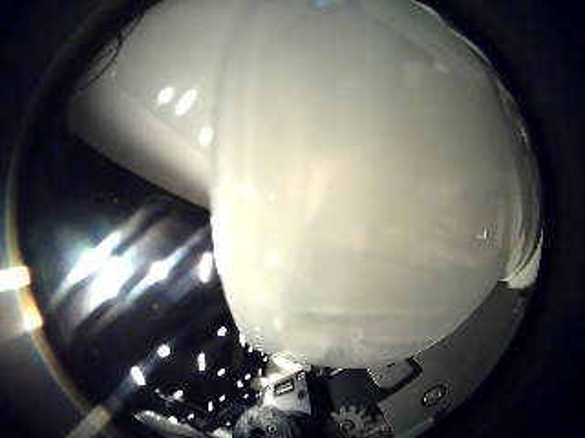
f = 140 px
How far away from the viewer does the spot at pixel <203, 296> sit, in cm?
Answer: 262.1
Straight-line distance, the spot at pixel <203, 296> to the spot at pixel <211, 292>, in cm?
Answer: 23.1
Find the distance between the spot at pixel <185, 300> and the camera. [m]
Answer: 2.162
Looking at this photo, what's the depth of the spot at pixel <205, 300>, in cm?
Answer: 263.5
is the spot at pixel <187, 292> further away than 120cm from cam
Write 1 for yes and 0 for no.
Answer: 1
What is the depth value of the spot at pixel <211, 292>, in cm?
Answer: 283.4
